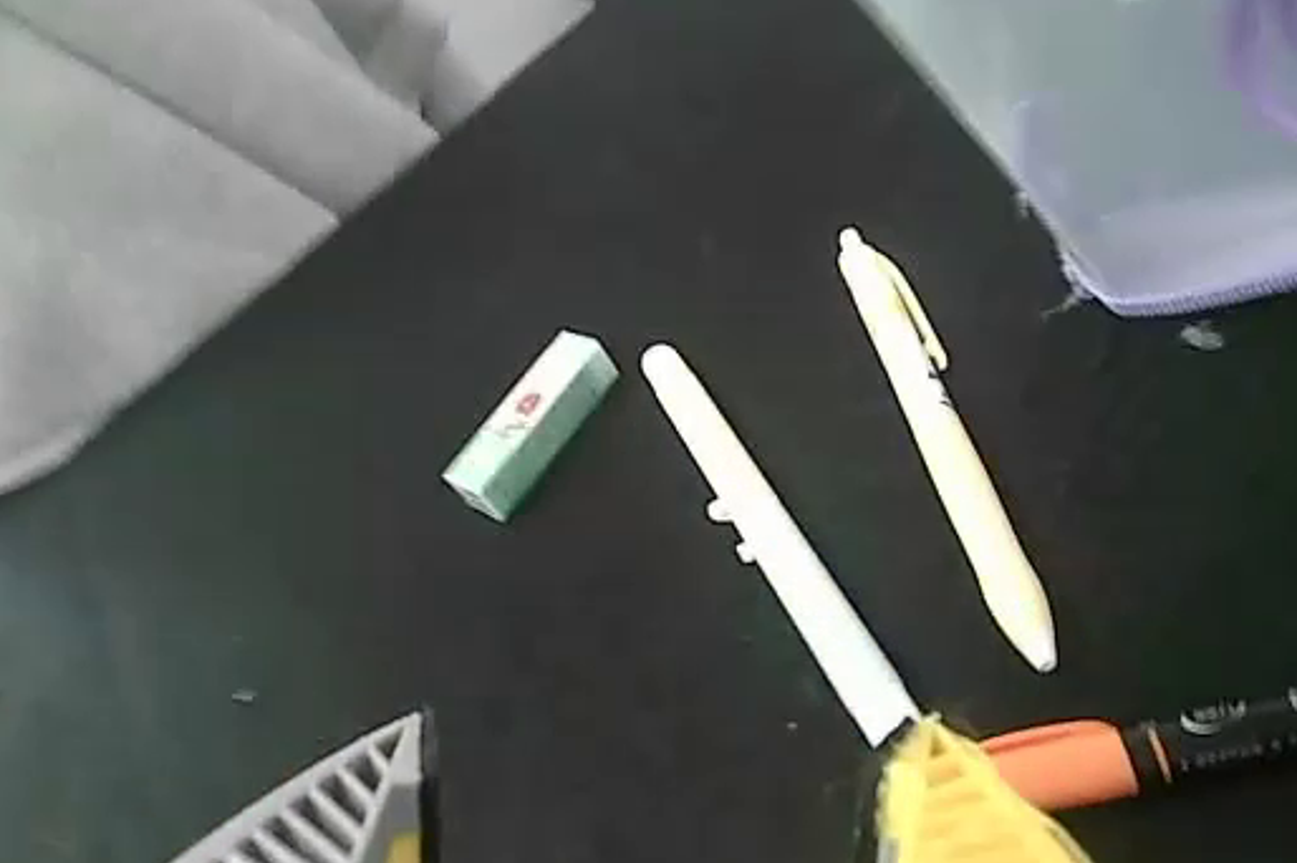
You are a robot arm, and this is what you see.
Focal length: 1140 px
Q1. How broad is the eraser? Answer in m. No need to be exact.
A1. 0.02 m.

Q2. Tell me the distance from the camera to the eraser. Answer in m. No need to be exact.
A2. 0.32 m.

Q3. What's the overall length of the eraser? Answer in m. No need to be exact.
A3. 0.06 m.

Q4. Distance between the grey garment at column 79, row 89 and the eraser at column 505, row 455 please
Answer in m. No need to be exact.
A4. 0.23 m.

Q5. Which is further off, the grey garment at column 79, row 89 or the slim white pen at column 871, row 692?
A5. The grey garment.

